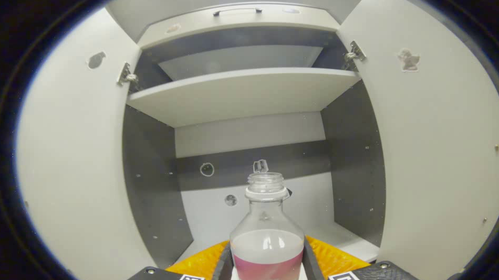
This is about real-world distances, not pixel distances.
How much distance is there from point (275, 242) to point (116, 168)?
304 mm

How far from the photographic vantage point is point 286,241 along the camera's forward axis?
0.10m

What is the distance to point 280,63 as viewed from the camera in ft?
1.77

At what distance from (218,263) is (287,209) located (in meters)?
0.48

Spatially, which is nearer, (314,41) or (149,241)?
(149,241)

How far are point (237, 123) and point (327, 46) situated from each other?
418mm

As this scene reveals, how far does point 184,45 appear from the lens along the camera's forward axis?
1.230 feet

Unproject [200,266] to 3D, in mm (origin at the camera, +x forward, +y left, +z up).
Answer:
(82, 37, -99)

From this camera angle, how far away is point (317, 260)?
82mm

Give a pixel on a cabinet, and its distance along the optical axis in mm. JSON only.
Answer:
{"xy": [151, 173], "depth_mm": 374}

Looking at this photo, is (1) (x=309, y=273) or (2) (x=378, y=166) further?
(2) (x=378, y=166)

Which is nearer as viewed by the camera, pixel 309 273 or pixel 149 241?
pixel 309 273

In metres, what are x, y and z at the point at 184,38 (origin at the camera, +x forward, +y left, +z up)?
(0.342, 0.175, 0.310)

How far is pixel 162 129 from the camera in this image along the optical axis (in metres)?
0.48

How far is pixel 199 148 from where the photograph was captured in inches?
21.81

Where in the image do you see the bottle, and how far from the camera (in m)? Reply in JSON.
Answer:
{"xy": [266, 262], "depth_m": 0.091}

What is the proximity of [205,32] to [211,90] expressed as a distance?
7.70 inches

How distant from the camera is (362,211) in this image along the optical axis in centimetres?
33.6

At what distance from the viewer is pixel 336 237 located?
0.38m
